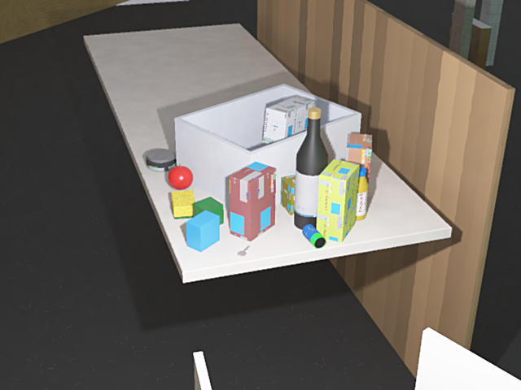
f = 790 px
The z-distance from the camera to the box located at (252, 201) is 1.83 m.
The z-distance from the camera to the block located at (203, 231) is 1.81 m.
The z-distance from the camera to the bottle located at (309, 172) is 1.84 m.
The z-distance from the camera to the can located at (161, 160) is 2.17 m.
